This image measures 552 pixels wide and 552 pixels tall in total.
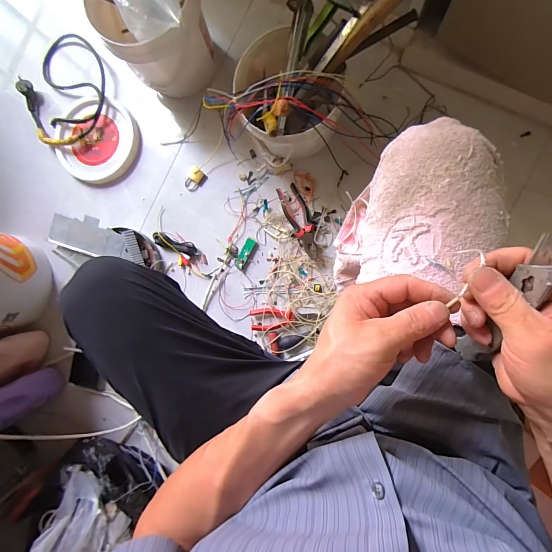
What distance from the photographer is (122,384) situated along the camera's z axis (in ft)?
1.33

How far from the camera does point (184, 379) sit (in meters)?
0.39

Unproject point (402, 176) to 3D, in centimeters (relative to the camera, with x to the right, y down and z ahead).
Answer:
(14.4, -11.3, 34.9)

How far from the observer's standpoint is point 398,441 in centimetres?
29.1

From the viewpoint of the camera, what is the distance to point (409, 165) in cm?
34.4

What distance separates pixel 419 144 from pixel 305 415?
0.999 feet

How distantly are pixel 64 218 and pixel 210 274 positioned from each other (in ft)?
1.32

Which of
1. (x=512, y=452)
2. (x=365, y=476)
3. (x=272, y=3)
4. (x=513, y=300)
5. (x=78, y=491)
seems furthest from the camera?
(x=272, y=3)

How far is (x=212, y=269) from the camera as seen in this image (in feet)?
2.70

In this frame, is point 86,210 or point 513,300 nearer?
point 513,300

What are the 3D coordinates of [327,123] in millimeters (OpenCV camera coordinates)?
(105, -305, 621)

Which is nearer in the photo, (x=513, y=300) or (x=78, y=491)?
(x=513, y=300)

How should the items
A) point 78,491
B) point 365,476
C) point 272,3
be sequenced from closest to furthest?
point 365,476
point 78,491
point 272,3

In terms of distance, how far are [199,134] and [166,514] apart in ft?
2.66

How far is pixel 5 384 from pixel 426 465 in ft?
3.01

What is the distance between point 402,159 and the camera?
0.35m

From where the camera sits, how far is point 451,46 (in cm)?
62.2

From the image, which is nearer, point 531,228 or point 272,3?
point 531,228

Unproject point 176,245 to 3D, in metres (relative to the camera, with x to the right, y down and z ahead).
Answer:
(-0.253, -0.079, 0.822)

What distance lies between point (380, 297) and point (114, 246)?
79.1 centimetres

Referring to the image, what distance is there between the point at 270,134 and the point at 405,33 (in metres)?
0.41

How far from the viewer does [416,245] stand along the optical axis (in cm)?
33.8

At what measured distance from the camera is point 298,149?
27.46 inches
